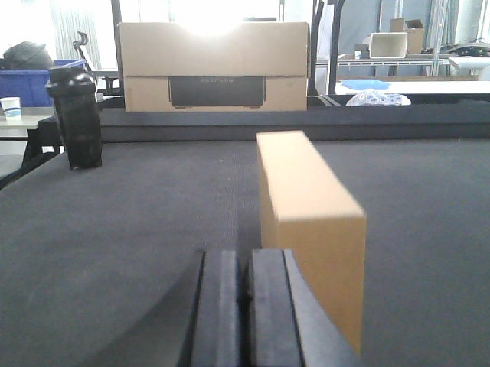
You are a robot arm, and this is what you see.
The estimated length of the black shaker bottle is 7.9 in.
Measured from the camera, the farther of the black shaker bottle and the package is the black shaker bottle.
